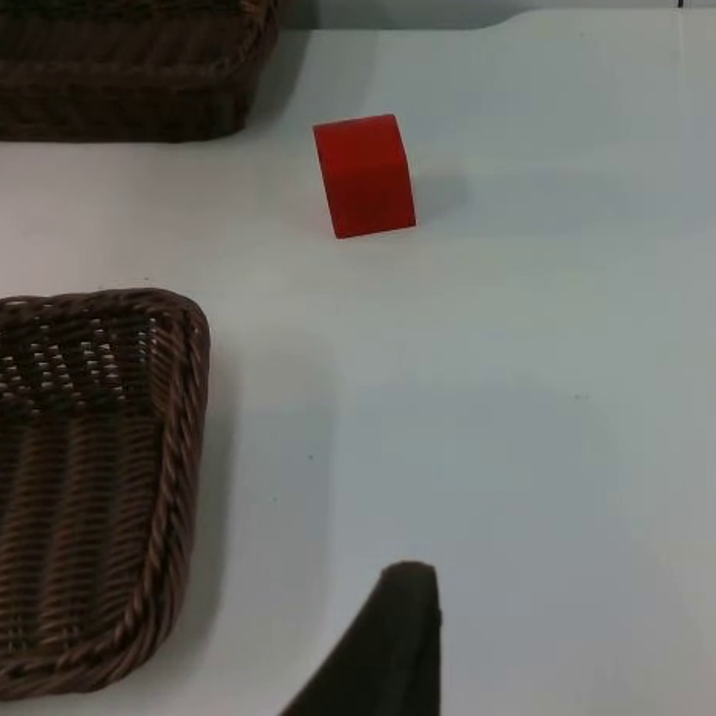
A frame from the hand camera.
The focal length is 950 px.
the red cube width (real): 5 cm
